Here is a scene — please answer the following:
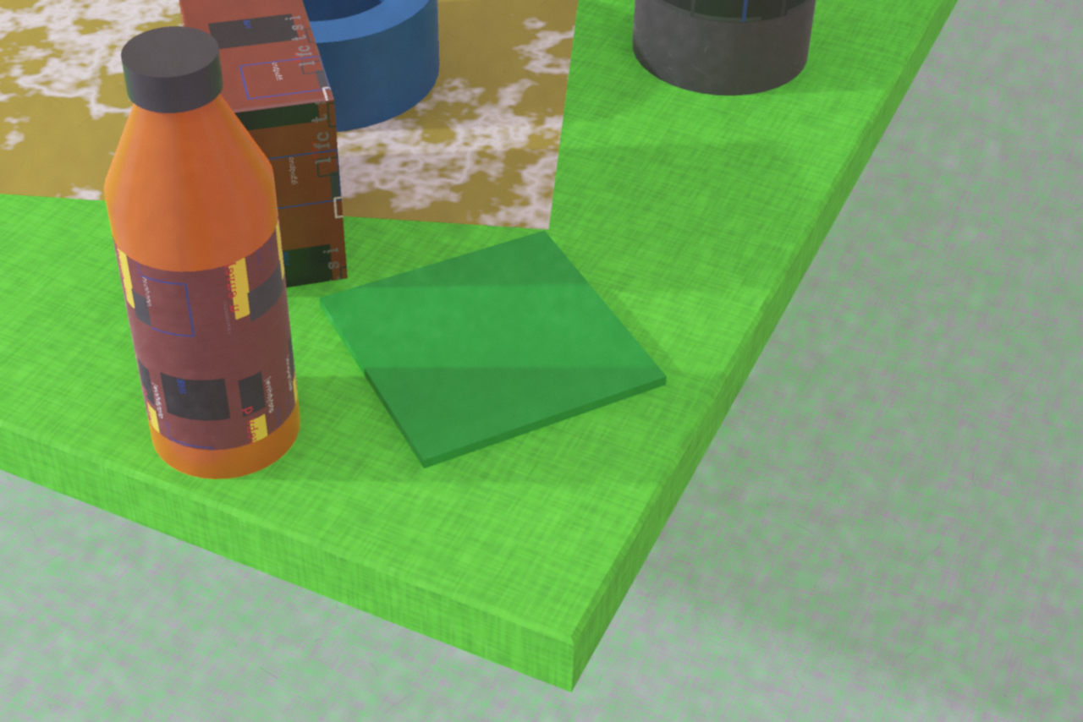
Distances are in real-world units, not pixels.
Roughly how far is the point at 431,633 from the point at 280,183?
188 mm

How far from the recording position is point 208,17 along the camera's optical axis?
2.208 feet

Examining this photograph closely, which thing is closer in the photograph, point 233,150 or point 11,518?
point 233,150

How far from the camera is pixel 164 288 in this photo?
54.5cm

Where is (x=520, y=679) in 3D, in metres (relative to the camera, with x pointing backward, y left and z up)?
(-1.288, 0.016, -0.247)

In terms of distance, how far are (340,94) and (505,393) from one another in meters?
0.198

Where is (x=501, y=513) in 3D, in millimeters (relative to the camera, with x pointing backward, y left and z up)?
(-594, 14, -55)

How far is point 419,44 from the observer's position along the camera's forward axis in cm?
77.1

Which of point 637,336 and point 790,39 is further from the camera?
point 790,39

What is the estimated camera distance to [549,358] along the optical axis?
0.650 metres

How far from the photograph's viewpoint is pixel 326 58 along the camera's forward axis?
0.743 m

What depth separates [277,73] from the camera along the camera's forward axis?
642 millimetres

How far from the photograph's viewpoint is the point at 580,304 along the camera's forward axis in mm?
674

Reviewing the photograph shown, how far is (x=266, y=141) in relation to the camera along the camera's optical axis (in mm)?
636

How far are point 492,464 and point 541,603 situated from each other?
68 millimetres

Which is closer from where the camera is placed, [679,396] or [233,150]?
[233,150]

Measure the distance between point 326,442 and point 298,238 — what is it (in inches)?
3.78
